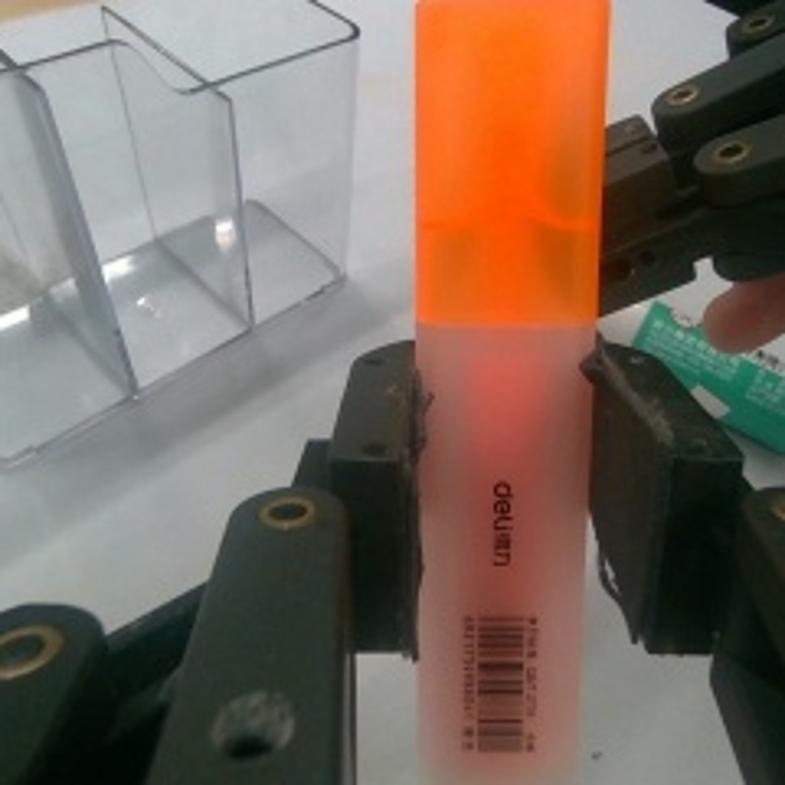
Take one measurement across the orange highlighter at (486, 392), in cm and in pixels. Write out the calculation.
Real span: about 2.1 cm
Edges: (426, 392), (587, 392)
Apparent span = 587 - 426 = 161 px
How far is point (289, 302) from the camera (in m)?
0.230
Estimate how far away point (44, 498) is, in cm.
18.3
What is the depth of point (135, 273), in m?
0.176
